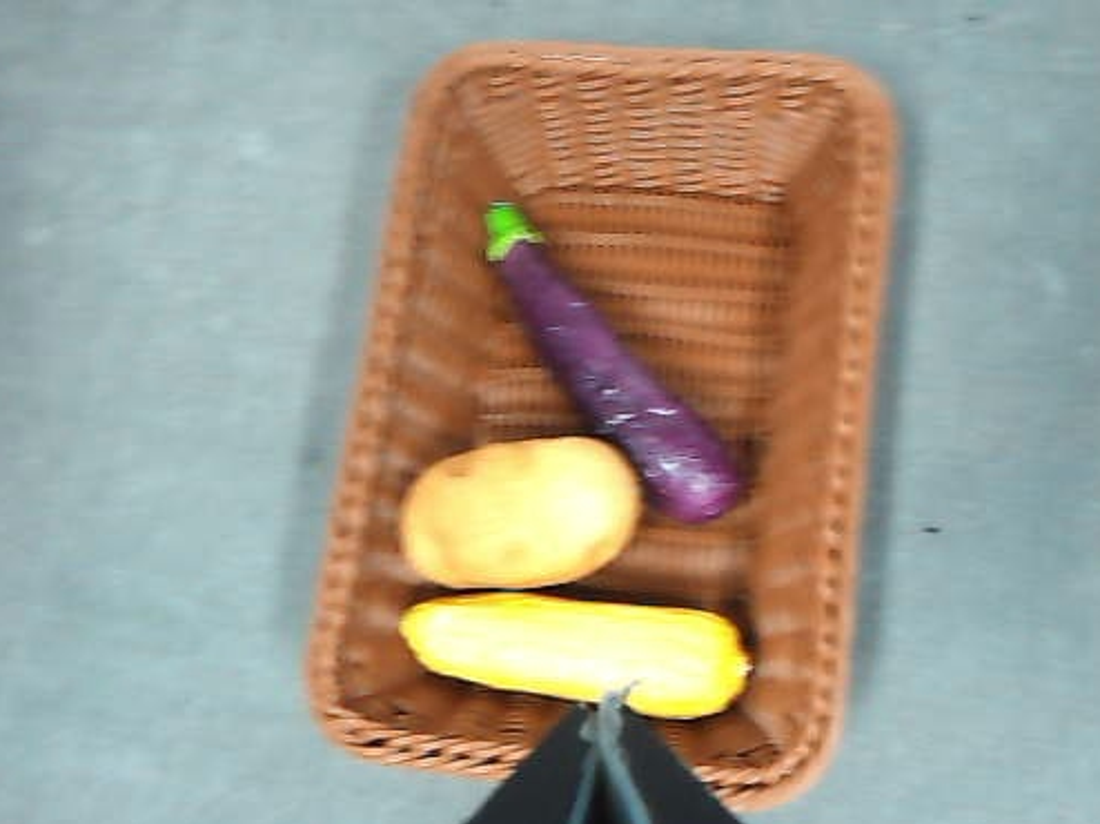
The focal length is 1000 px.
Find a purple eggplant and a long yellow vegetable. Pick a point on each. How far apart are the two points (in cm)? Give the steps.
Purple eggplant: pixel (606, 379), depth: about 39.4 cm
Long yellow vegetable: pixel (575, 651), depth: about 37.5 cm
Difference across the image: about 10.5 cm
Depth difference = 39.4 - 37.5 = 1.9 cm
Total distance = sqrt(difference across the image^2 + depth difference^2) = sqrt(10.5^2 + 1.9^2) = 10.7 cm
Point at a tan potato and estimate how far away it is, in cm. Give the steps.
Pixel: (522, 513)
Opposite edges: (398, 527), (640, 503)
Span in pixels = sqrt((640 - 398)^2 + (527 - 503)^2) = 243 px
Physical span: about 9.3 cm
Depth = focal length * physical span / span in pixels = 1000 * 9.3 / 243 = 38.3 cm
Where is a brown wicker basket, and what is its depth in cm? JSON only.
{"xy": [553, 134], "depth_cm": 43.6}
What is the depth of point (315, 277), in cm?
47.0
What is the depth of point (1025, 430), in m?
0.433
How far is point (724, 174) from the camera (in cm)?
44.7
